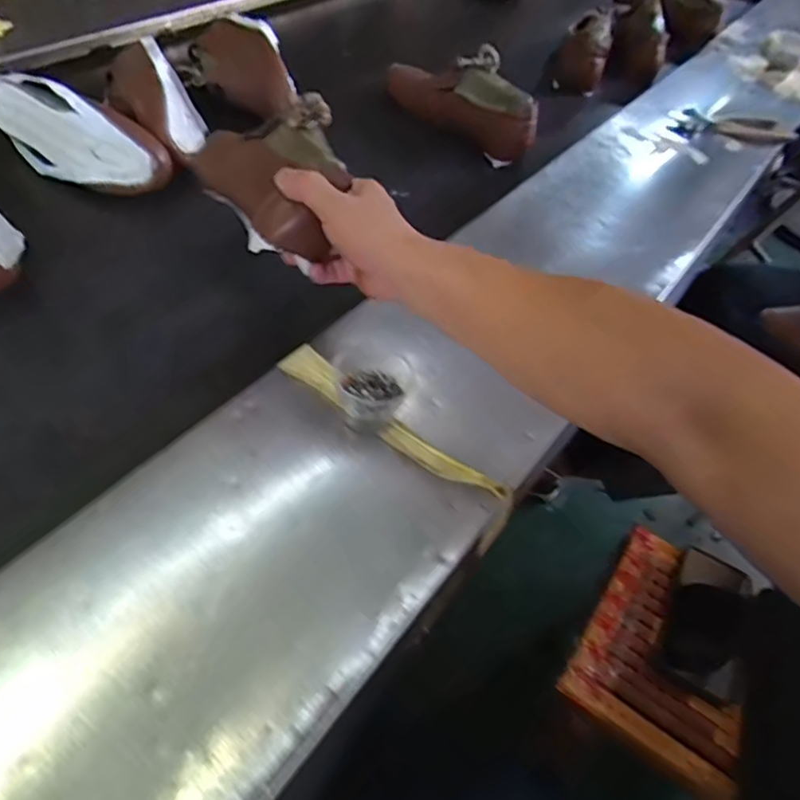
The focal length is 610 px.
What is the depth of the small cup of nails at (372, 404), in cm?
49.6
